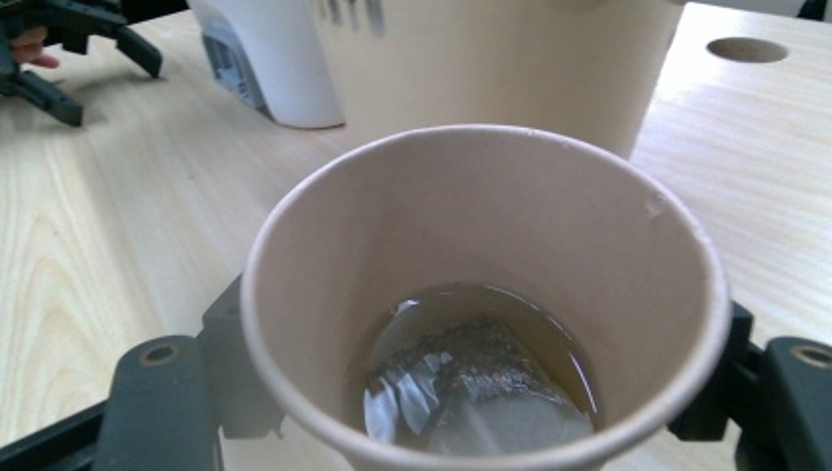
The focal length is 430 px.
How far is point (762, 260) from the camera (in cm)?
17.1
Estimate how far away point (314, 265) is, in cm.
9.1
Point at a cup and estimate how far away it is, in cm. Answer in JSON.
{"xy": [507, 207], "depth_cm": 11.1}
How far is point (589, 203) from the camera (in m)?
0.09
